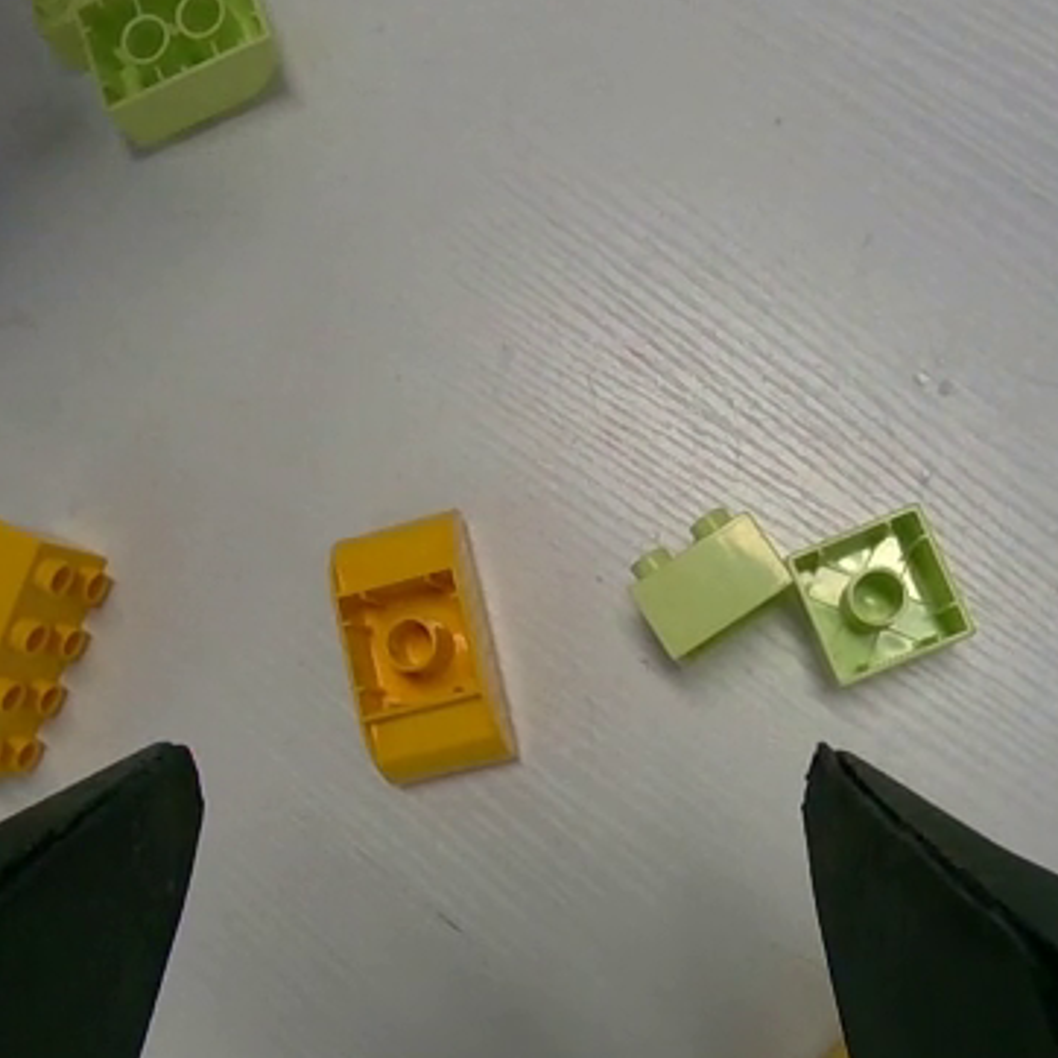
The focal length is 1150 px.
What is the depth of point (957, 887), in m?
0.098
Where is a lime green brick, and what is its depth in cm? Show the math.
Position in the image: (179, 45)
Edge pixels: (100, 81), (260, 10)
Apparent size = √((260 - 100)² + (81 - 10)²) = 175 px
True size ≈ 4.6 cm
Depth = focal length × true size / apparent size = 1150 × 4.6 / 175 = 30.2 cm
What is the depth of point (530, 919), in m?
0.283
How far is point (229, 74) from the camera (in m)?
0.294
